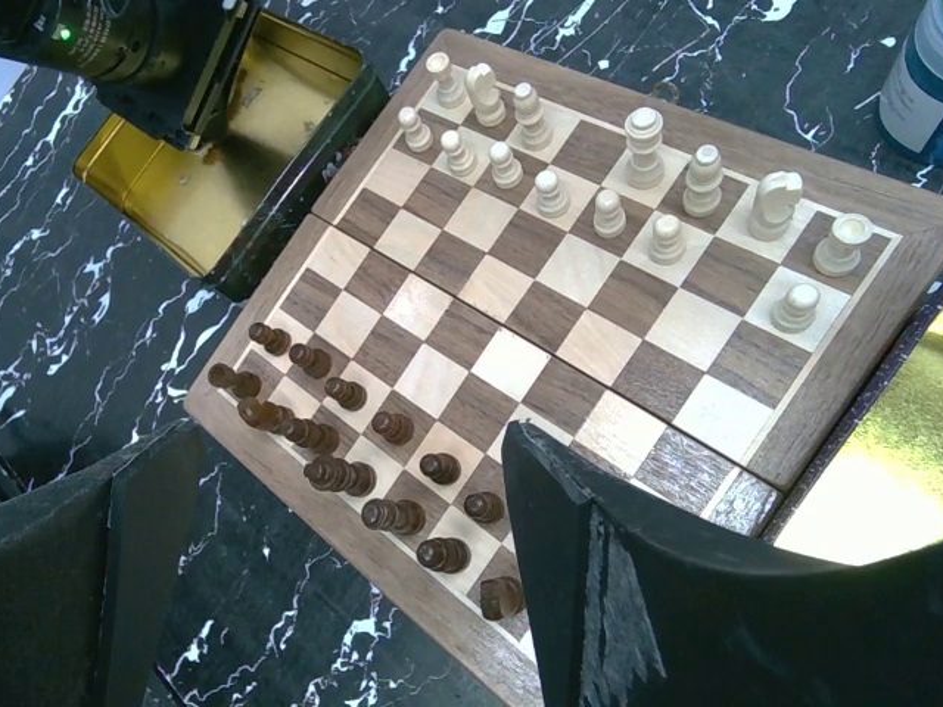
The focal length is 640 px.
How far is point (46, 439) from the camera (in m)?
0.464
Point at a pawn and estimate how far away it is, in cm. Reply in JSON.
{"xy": [607, 214], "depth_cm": 30.1}
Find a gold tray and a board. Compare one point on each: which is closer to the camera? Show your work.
Gold tray: at (906, 489), depth ≈ 26.0 cm
Board: at (495, 317), depth ≈ 32.8 cm
Comparison: 26.0 < 32.8
Closer: gold tray
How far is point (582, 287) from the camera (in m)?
0.315
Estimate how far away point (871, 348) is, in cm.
26.2
